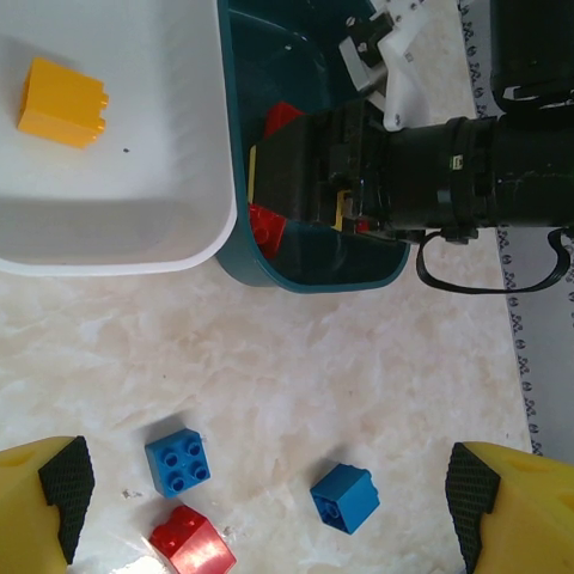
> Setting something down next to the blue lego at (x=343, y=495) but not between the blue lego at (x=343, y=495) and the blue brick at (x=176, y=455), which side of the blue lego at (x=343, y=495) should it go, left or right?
right
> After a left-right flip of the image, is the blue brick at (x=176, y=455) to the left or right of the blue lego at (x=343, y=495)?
right
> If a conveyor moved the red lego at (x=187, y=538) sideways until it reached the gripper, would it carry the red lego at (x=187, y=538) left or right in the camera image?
right
